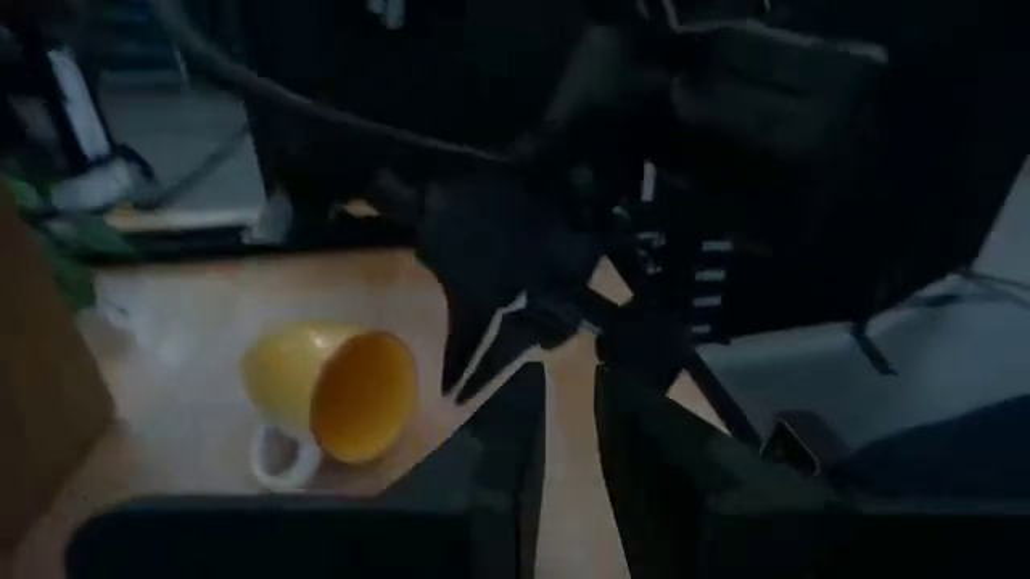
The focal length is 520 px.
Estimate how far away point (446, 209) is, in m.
0.22
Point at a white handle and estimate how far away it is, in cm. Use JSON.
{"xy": [284, 481], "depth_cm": 32.9}
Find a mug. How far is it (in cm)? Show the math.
Position in the image: (362, 383)
Edges: (260, 410), (415, 396)
Span in the image = √((415 − 260)² + (410 − 396)²) = 156 px
Physical span ≈ 10.1 cm
Depth = focal length × physical span / span in the image = 520 × 10.1 / 156 = 33.7 cm
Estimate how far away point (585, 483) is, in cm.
33.5
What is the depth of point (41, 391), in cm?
32.5
